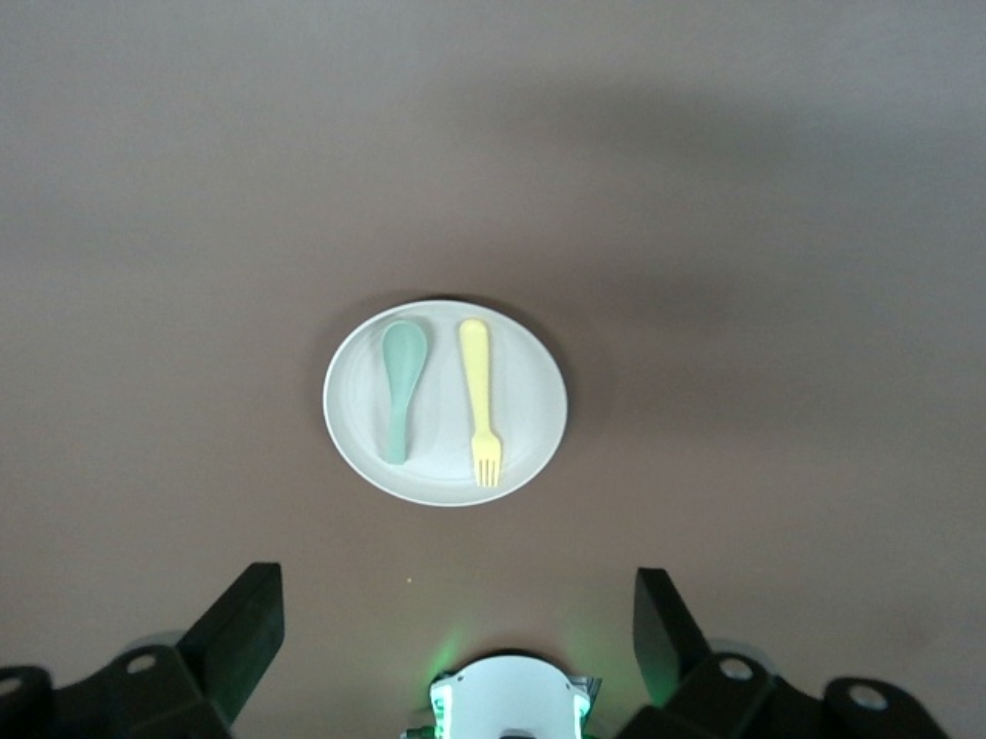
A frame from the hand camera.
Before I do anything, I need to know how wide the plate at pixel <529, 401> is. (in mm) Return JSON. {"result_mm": 200}
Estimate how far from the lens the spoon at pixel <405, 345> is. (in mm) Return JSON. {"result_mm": 473}
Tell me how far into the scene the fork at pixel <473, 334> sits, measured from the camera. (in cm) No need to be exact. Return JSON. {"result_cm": 47}
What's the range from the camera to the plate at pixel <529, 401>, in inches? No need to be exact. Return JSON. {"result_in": 20}
